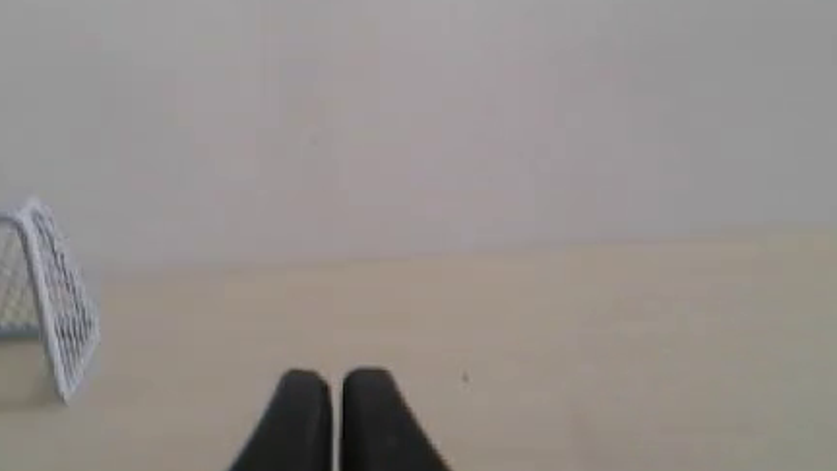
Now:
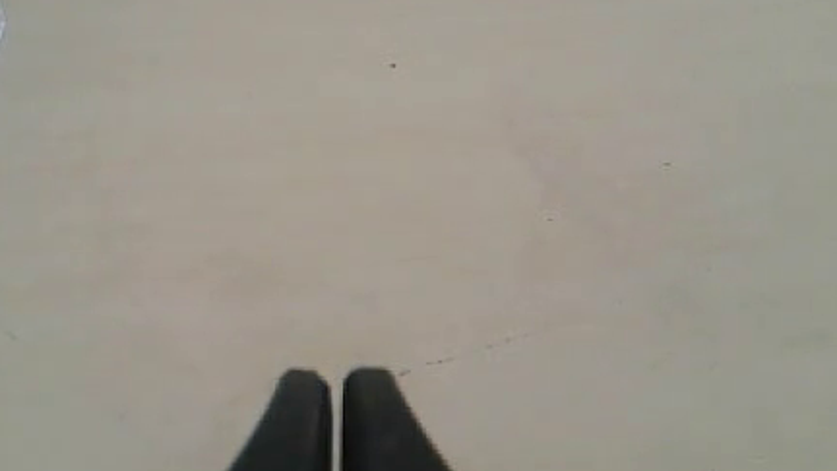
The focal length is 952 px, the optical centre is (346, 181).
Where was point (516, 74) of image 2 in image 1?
[583, 386]
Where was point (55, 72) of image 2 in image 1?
[143, 380]
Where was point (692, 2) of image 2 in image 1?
[751, 313]
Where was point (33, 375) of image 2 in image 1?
out of view
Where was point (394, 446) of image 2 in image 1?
on the gripper
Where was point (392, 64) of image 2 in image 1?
[461, 374]
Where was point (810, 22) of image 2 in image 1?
out of view
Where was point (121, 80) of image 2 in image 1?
[204, 388]
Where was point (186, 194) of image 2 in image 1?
out of view
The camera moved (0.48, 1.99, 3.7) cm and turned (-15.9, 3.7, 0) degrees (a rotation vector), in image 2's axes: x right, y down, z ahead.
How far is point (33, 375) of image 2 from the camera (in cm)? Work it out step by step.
Match in image 1: out of view, so can't triangulate
Estimated depth ≈ 35.8 cm
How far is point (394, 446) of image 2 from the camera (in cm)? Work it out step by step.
Match in image 1: it moves with the camera, so can't triangulate
Estimated depth ≈ 9.5 cm
